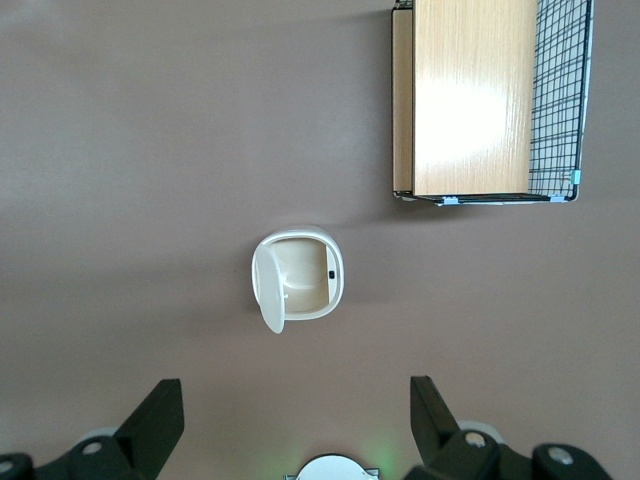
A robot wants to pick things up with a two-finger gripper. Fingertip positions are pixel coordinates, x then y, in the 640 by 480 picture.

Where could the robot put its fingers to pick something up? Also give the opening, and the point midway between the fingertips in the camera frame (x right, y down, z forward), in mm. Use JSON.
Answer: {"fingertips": [[243, 277], [296, 284]], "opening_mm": 82, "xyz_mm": [-82, 62, 588]}

